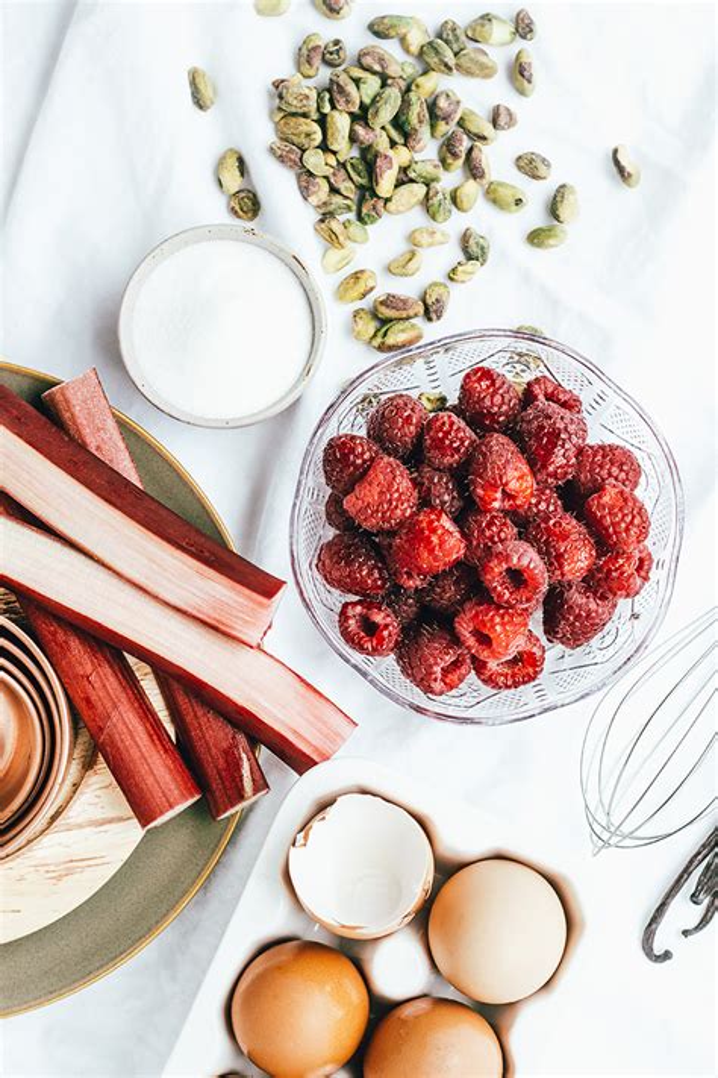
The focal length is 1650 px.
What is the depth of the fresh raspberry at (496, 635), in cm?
51.4
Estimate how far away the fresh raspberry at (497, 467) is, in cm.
51.1
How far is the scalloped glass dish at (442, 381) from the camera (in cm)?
56.9
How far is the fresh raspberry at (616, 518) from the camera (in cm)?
52.2
